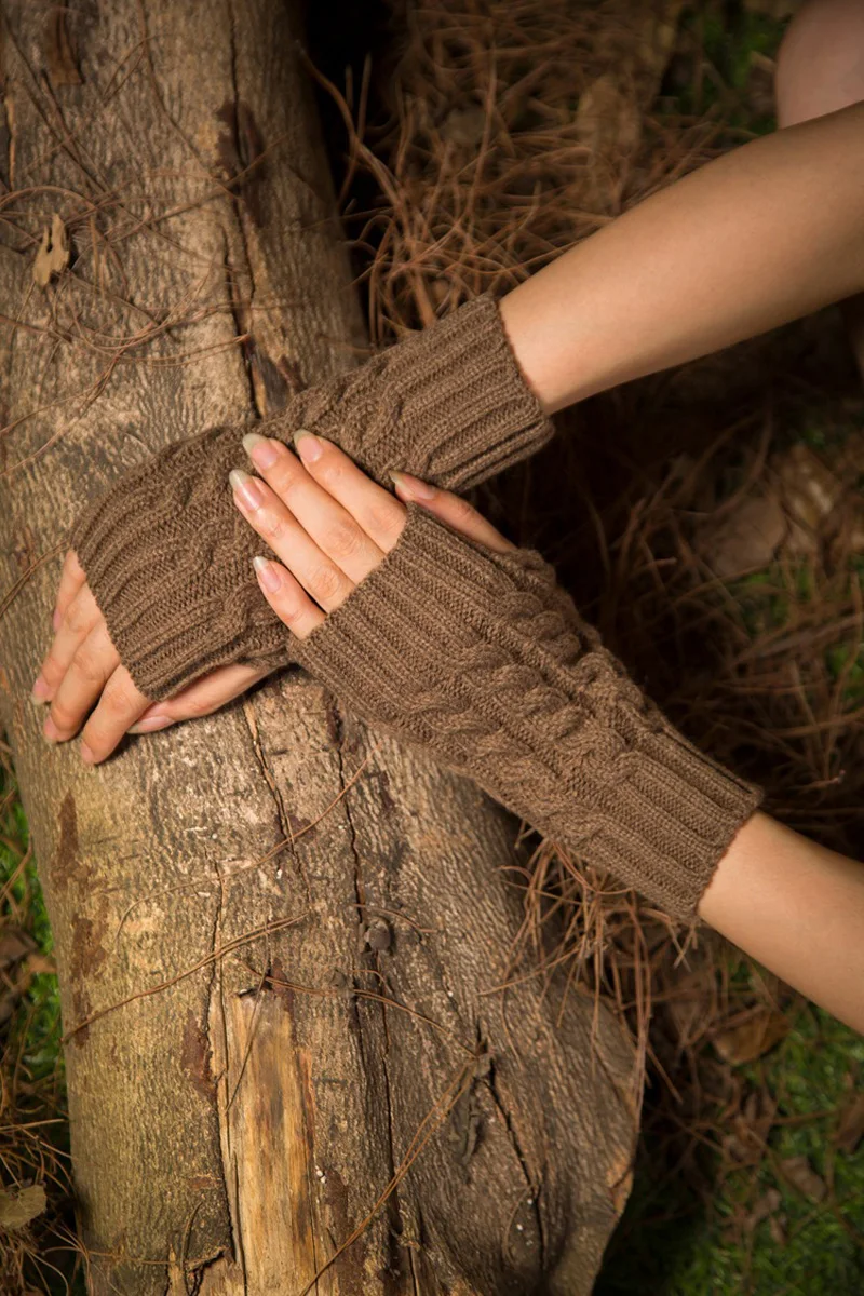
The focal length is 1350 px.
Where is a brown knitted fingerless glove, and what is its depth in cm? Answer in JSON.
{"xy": [210, 547], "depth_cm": 52.3}
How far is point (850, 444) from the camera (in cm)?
73.2
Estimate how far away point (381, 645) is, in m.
0.516
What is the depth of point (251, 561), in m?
0.526
